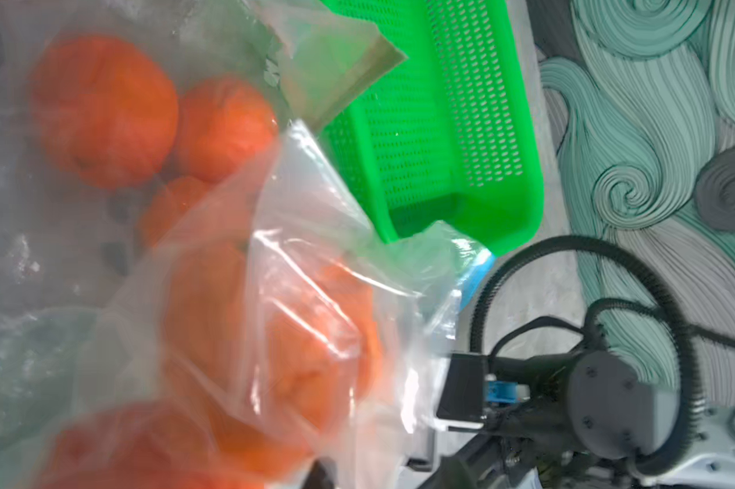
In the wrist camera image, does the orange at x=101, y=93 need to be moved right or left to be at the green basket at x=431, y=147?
right
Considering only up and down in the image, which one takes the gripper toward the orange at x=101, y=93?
up
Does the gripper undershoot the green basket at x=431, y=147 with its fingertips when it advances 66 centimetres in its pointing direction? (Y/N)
N
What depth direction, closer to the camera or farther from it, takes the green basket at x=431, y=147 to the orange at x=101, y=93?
closer
